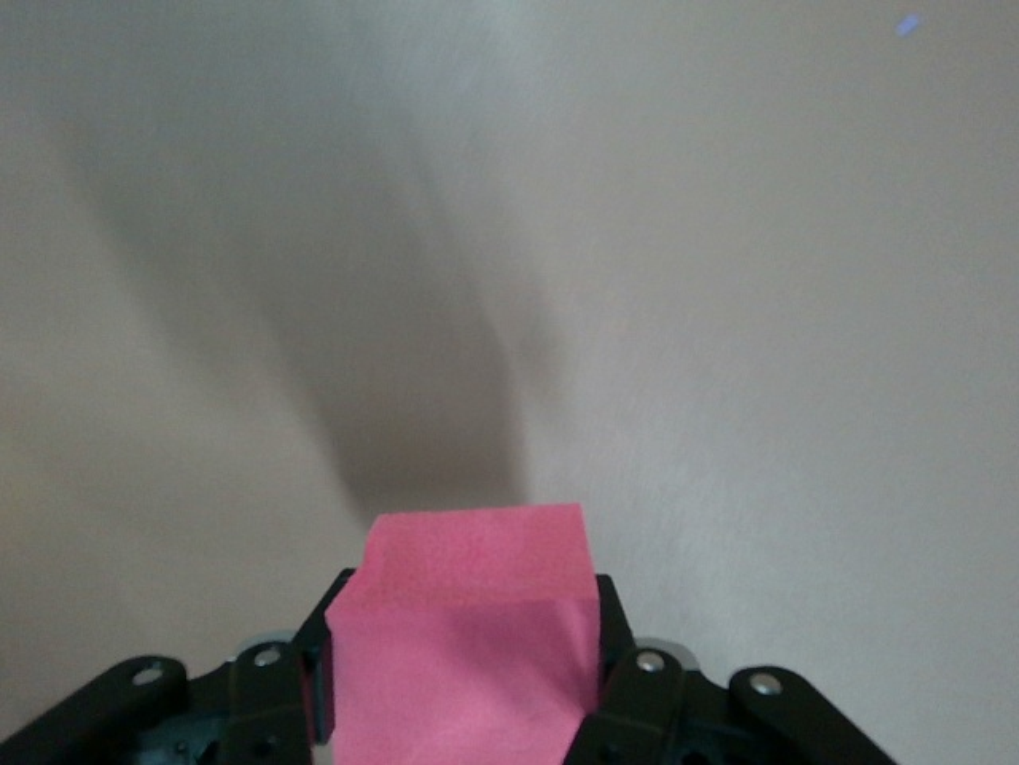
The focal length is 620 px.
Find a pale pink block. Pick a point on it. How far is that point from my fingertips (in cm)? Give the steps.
Where the fingertips would meet: pixel (475, 622), depth: about 16.4 cm
Pale pink block: pixel (465, 617), depth: about 12.9 cm
Ahead = object depth - fingertip depth = 12.9 - 16.4 = -3.5 cm
Right of the fingertips: about 0.0 cm
Down from the fingertips: about -1.4 cm
Total distance = sqrt(ahead^2 + right^2 + down^2) = sqrt((-3.5)^2 + 0.0^2 + (-1.4)^2) = 3.8 cm
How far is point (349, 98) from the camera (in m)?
0.218
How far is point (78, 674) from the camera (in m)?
0.256
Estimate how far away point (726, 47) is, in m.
0.215
